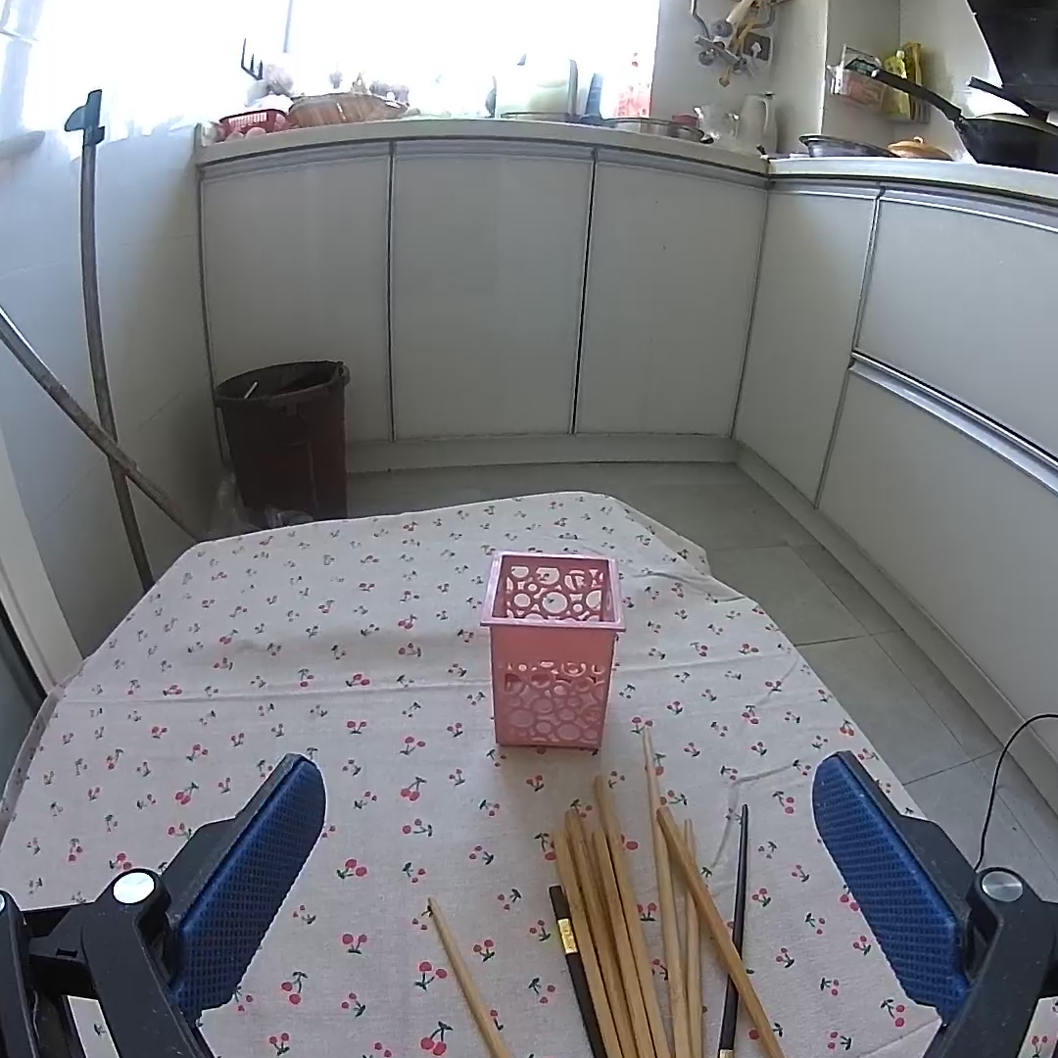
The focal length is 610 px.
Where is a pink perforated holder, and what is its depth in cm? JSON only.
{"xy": [569, 681], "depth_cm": 35.2}
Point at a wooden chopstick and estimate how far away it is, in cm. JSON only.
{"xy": [482, 1022], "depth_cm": 22.9}
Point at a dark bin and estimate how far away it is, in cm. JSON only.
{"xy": [280, 411], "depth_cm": 89.6}
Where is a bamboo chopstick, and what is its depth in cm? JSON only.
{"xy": [661, 867], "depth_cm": 31.1}
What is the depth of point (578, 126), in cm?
94.5
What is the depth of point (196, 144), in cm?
75.9
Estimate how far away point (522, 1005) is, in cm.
24.2
